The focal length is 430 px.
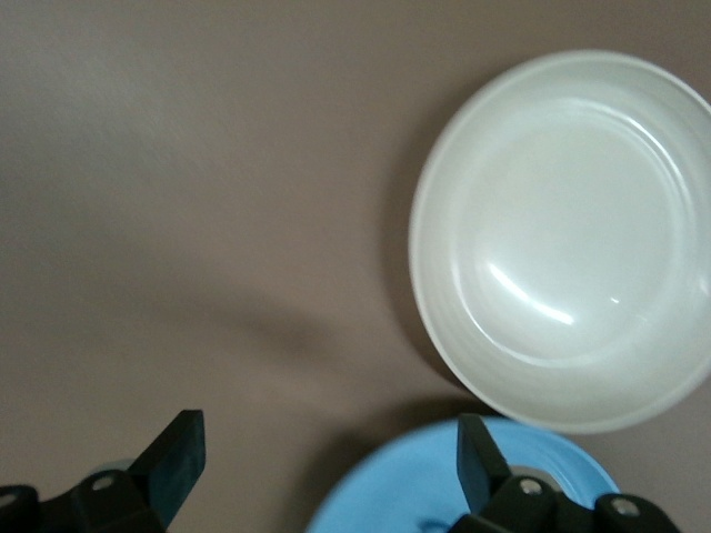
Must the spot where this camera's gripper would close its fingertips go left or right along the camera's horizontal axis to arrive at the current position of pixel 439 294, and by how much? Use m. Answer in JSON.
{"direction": "right", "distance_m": 0.053}

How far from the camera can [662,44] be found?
0.817 feet

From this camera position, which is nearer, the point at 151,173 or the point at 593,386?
the point at 151,173

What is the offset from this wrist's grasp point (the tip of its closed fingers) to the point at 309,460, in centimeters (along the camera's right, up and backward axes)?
(-1.7, -4.2, -7.2)

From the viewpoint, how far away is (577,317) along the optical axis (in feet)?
0.81

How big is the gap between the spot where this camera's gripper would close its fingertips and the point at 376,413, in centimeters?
8.0

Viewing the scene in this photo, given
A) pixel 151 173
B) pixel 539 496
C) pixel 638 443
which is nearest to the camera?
pixel 539 496

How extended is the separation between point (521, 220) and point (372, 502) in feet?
0.57

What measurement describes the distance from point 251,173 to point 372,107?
73 mm

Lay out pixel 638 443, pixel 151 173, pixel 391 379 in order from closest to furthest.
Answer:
pixel 151 173 → pixel 391 379 → pixel 638 443

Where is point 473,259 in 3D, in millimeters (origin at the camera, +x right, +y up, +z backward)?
(63, 7, -236)

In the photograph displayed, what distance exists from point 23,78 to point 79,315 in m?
0.12

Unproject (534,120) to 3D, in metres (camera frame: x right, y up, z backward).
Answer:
(0.096, 0.082, -0.233)

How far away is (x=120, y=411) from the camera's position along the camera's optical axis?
22.2 centimetres

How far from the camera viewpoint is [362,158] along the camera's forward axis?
230mm

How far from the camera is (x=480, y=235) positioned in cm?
23.6

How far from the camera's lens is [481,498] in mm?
118

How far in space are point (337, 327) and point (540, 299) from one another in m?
0.12

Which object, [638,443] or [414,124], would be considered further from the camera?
[638,443]

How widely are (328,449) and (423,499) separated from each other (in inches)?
2.37

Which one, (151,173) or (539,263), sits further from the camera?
(539,263)

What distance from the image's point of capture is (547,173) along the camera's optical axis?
0.24 metres

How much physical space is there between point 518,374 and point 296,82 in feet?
0.65

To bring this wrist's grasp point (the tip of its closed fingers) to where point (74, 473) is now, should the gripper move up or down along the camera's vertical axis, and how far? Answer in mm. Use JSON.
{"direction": "down", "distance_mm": 43}

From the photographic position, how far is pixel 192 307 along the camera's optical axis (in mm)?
223

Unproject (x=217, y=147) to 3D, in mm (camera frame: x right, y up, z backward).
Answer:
(-73, 64, -220)

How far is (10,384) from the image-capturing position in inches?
8.44
